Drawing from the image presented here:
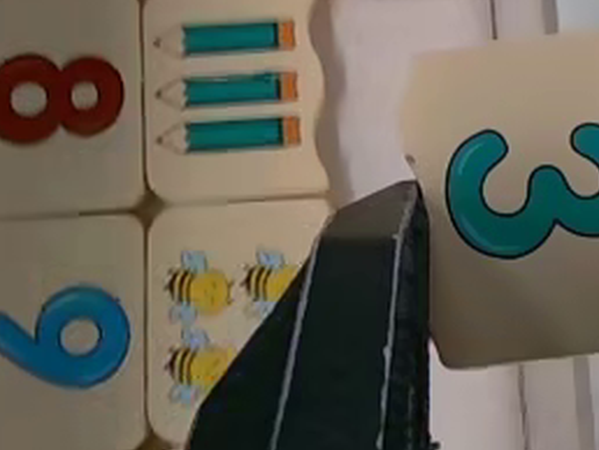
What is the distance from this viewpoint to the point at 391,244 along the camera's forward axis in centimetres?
8.3

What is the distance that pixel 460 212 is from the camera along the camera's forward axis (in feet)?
0.32

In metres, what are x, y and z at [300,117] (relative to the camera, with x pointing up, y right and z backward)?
(0.017, 0.000, -0.144)

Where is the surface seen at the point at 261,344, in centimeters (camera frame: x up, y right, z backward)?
(-0.9, -0.3, -7.4)

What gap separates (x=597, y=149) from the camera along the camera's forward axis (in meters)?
0.10

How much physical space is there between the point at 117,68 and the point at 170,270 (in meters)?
0.03

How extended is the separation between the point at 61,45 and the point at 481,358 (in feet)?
0.29

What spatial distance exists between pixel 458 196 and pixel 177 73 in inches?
2.54

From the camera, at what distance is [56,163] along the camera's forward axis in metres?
0.15

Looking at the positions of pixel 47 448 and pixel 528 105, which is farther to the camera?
pixel 47 448

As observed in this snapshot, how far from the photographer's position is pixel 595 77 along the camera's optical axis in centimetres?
9.7

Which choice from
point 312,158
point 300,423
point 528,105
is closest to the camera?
point 300,423

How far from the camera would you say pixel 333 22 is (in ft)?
0.48

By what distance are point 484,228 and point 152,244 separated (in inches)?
2.53

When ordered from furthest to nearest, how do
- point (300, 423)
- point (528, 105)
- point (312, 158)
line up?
1. point (312, 158)
2. point (528, 105)
3. point (300, 423)

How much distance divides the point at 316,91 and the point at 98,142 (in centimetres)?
3.5

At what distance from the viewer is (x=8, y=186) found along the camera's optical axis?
14.8 cm

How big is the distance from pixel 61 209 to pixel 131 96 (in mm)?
20

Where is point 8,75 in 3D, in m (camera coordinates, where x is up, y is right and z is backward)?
(0.024, -0.045, -0.149)

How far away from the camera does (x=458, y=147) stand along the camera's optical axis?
3.86 inches

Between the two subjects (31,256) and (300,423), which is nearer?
(300,423)

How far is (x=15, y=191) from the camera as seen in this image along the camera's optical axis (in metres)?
0.15
